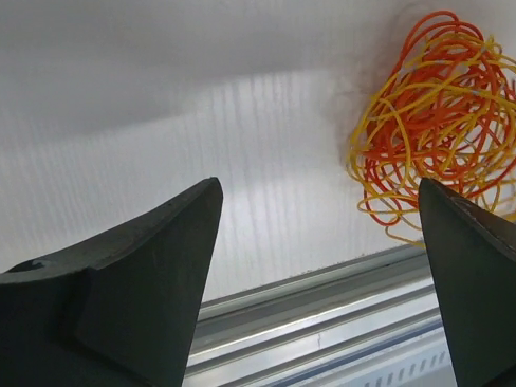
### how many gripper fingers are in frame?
Two

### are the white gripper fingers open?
They're open, but they're black, not white.

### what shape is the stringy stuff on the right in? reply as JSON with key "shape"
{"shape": "tangled clump of thin curly strands"}

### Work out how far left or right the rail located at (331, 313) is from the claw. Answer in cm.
right: 1.6 centimeters

